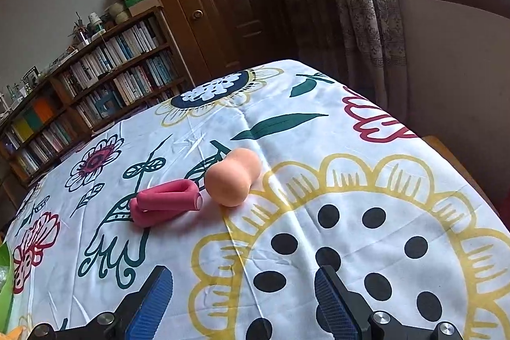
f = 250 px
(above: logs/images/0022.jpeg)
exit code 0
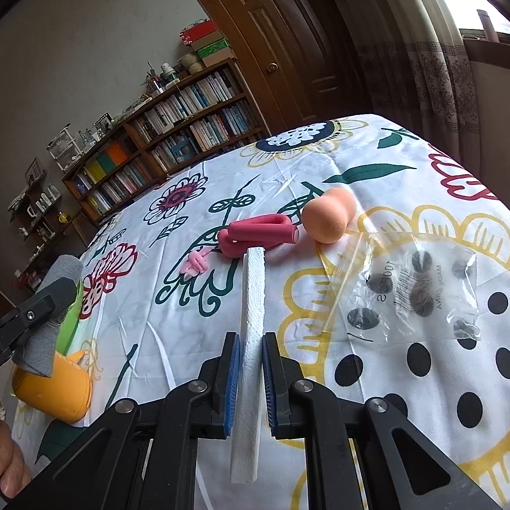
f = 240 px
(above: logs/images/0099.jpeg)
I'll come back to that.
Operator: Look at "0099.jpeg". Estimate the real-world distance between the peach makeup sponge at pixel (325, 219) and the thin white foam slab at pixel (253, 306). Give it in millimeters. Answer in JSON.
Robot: {"value_mm": 94}
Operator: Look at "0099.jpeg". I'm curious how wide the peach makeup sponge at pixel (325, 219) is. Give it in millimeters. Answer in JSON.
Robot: {"value_mm": 36}
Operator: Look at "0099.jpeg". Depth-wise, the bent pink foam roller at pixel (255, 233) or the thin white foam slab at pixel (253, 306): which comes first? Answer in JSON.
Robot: {"value": "thin white foam slab"}
